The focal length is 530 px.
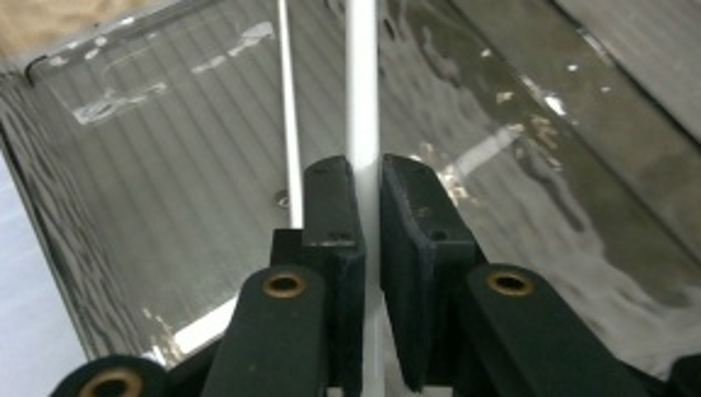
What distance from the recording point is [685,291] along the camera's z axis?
6.43 inches

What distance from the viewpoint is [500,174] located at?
213mm

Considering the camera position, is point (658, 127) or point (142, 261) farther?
point (142, 261)

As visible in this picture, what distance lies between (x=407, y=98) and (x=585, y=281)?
0.349ft

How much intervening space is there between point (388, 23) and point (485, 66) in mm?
58

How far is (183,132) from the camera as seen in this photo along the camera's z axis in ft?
0.78

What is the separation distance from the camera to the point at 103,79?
0.25 m

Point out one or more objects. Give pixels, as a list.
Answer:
- white chopstick (361, 18)

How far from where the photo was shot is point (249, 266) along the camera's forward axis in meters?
0.22

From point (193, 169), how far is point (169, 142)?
0.060 ft

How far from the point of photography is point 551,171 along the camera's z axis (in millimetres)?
186

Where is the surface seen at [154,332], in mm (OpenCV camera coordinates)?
(-76, 52, 204)

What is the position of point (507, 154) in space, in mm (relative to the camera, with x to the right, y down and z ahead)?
(59, -17, 202)

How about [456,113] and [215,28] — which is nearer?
[456,113]

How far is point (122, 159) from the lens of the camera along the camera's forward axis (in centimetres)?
23.1

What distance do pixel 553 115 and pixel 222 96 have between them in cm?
15.0

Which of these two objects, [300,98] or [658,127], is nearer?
[658,127]

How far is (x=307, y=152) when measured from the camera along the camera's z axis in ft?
0.79
